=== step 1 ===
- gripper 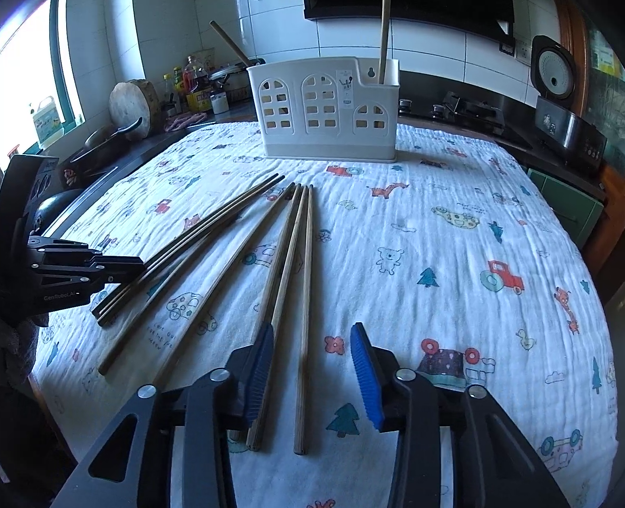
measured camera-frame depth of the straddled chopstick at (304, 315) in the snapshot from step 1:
14.8 cm
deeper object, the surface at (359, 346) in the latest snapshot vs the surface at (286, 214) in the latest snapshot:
the surface at (286, 214) in the latest snapshot
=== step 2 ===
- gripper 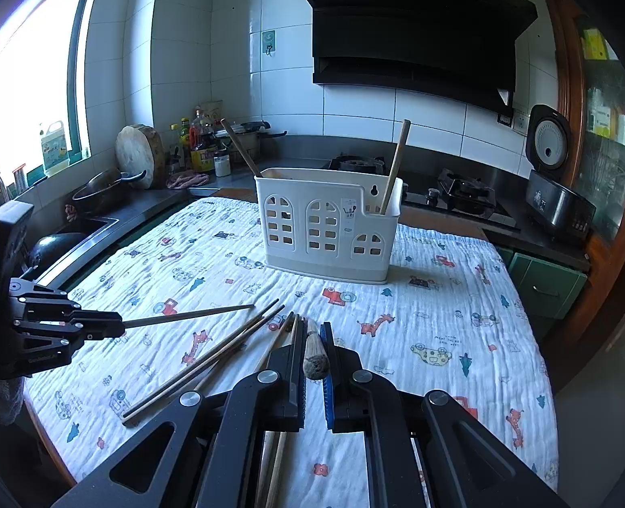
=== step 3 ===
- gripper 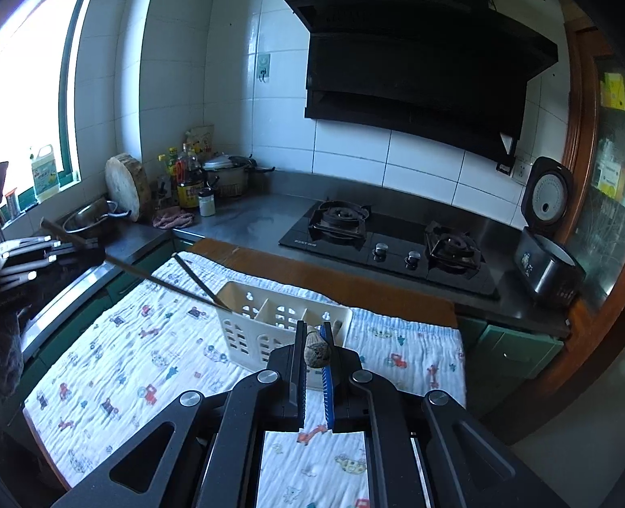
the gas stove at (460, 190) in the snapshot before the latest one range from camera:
76.0 cm
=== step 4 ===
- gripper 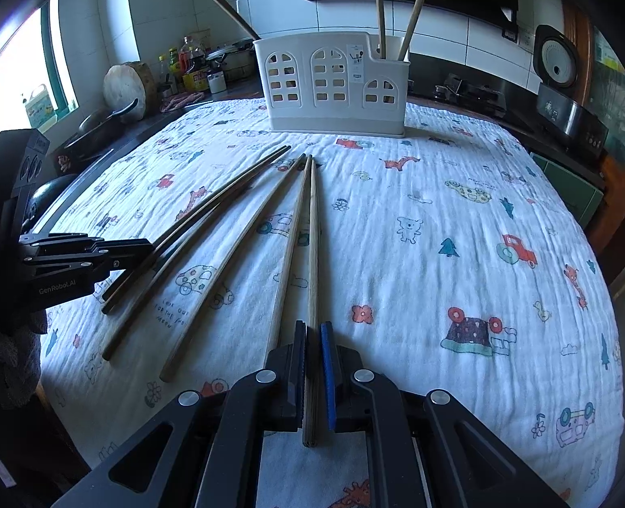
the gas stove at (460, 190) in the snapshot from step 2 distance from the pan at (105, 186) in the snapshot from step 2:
133.2 cm
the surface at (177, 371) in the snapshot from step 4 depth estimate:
11.4 cm
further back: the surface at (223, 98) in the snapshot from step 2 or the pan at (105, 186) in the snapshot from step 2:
the surface at (223, 98) in the snapshot from step 2
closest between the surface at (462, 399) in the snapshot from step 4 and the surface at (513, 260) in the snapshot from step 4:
the surface at (462, 399) in the snapshot from step 4
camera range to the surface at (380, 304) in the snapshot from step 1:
15.3 cm
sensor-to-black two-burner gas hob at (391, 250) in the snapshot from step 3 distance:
80.8 cm
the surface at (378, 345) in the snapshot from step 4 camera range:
11.9 cm
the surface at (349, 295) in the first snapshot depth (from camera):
16.0 cm
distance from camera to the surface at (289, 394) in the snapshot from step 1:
11.6 cm
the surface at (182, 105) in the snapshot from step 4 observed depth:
69.0 cm
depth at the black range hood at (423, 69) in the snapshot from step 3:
66.5 cm
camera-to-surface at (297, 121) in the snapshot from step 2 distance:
110.3 cm
